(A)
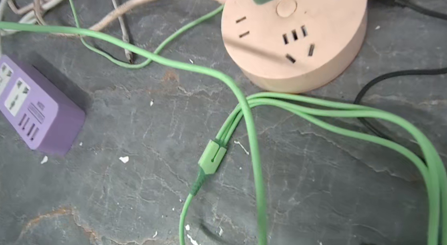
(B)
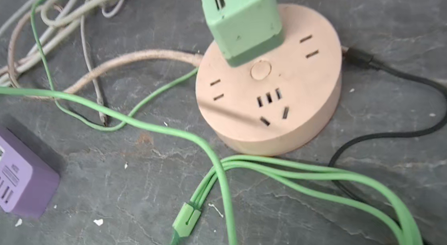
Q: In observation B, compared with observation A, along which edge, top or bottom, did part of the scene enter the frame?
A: top
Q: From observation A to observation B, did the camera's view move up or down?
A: up
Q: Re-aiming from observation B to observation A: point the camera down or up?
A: down
